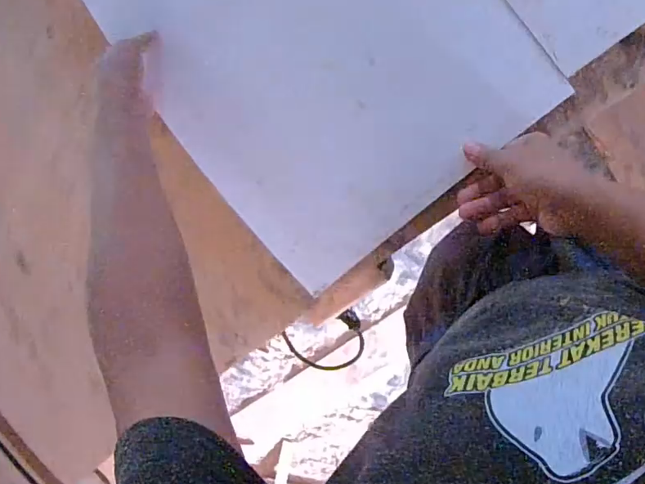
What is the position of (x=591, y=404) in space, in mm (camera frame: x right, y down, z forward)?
(133, 87, 223)

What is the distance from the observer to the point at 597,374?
0.237 meters

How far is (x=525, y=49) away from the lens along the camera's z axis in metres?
0.425

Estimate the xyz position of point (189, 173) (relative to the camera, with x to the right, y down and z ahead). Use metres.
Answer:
(-0.169, -0.080, 0.608)

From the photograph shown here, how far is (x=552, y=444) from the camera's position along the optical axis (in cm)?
21.3

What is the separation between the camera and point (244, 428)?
179.1 cm

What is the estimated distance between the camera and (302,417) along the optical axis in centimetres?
175.5

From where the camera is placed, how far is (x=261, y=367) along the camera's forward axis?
5.657ft

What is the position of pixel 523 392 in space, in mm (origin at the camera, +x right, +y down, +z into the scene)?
(108, 86, 257)

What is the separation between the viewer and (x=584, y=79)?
438 millimetres

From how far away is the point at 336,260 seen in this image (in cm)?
53.5

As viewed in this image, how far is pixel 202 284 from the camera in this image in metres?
0.645
